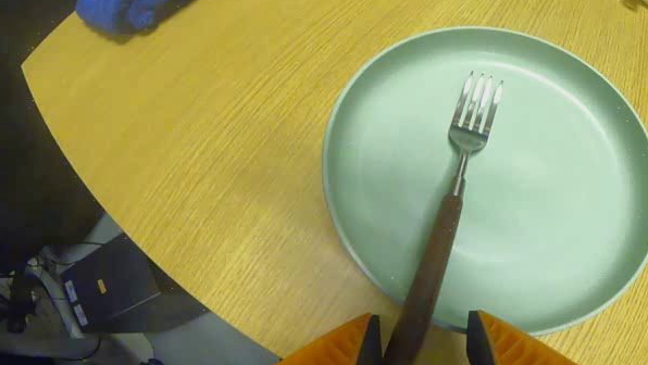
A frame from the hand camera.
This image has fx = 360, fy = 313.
Q: How far is the surface at [497, 349] from me, looking through this camera? In cm, please. Just the number.
A: 10.3
Q: Please determine how far apart the surface at [580, 124] and the surface at [318, 41] are. In cm, please. Just the number.
A: 20.7
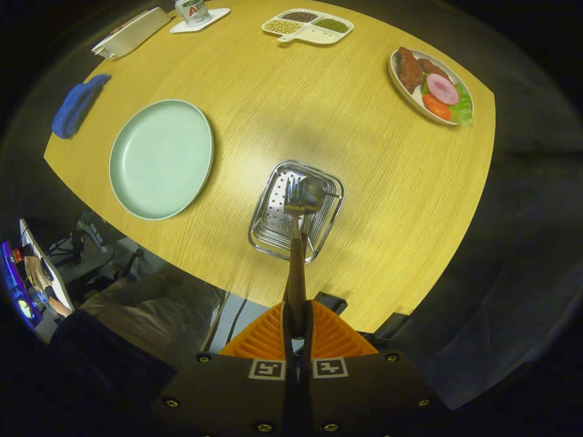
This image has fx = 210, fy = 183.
Q: How far is the surface at [237, 247] from me, looking through this camera? In cm, please. Just the number.
A: 31.8
Q: Please determine how far apart the surface at [167, 351] and the surface at [296, 303] are. In cm, please. Just the number.
A: 43.3
